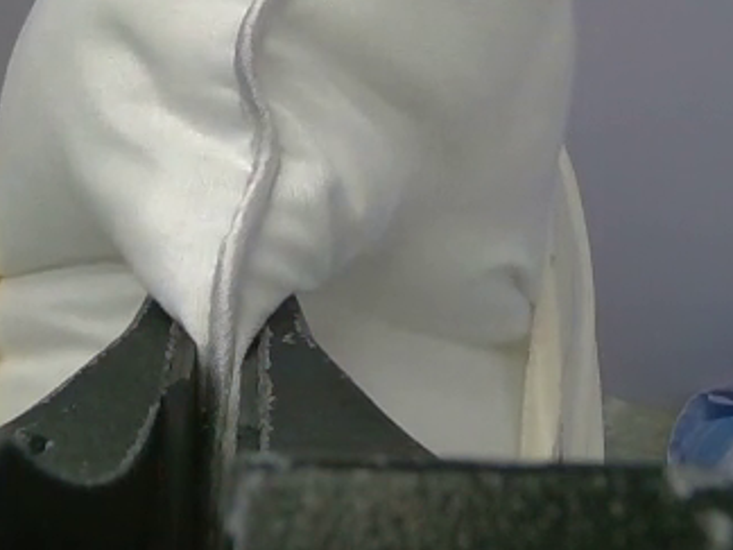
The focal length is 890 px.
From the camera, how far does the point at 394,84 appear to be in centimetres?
13.6

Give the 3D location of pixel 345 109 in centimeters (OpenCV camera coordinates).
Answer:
(-0.3, -2.5, 13.0)

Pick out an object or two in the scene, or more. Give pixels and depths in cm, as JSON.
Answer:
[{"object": "pillow", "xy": [324, 35], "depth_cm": 12.6}]

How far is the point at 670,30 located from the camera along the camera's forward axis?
56.8 centimetres

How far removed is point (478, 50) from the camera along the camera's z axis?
144 millimetres

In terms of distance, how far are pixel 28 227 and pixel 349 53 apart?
0.059 metres

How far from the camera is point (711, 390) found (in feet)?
2.663

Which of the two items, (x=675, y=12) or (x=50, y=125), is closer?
(x=50, y=125)

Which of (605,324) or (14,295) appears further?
(605,324)

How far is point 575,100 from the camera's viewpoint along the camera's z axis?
2.030 ft

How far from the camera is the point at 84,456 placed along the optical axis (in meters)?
0.070

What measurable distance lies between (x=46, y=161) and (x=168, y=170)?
26 millimetres

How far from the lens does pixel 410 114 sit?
0.459ft

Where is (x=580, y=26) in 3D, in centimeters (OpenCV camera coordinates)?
(13.8, -16.2, 57.5)

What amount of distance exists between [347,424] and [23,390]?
8.4cm

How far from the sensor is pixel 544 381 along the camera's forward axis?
0.617 ft

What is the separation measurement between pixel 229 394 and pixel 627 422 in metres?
0.785

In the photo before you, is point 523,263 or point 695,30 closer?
point 523,263
